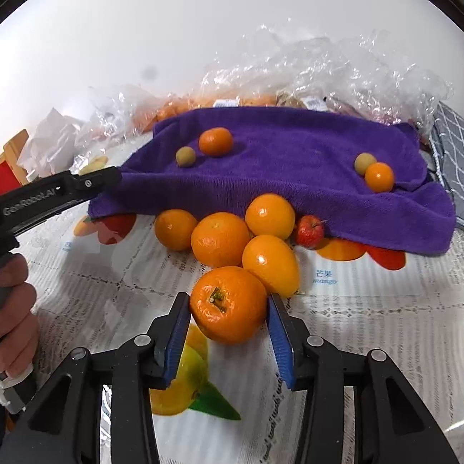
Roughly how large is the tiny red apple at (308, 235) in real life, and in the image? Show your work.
Physical span ≈ 2.3 cm
Edges: (304, 247), (316, 217)
Span in pixels = √((316 − 304)² + (247 − 217)²) = 32 px
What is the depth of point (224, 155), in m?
0.25
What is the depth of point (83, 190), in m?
0.13
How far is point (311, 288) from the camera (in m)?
0.14
